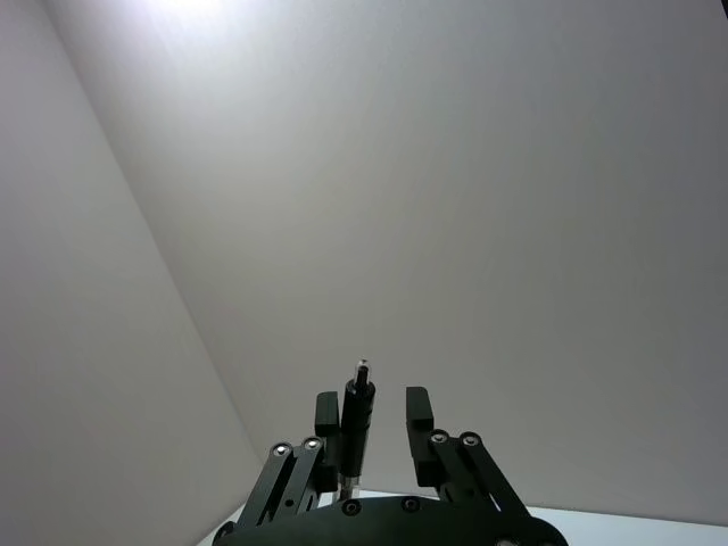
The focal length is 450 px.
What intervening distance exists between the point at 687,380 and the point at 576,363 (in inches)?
3.97

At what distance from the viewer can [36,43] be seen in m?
0.703

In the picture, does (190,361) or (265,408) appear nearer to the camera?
(190,361)

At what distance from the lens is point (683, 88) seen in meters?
0.358

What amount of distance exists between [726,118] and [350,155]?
373 mm

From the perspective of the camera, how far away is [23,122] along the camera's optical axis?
26.21 inches

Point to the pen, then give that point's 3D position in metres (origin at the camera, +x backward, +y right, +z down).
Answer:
(358, 428), at (-0.163, -0.001, 0.056)

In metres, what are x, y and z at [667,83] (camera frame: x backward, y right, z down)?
(-0.363, 0.250, -0.155)

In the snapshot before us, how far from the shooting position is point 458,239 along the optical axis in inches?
20.83

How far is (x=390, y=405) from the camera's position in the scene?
2.257 ft

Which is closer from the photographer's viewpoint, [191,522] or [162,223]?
[191,522]

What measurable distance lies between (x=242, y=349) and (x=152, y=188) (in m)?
0.356

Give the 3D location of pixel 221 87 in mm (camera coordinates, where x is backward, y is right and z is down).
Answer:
(-638, -200, -267)

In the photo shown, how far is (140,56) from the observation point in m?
0.717

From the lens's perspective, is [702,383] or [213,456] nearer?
[702,383]

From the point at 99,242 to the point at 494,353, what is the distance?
634 millimetres

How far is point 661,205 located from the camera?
39.4 centimetres

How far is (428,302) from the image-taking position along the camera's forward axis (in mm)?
586
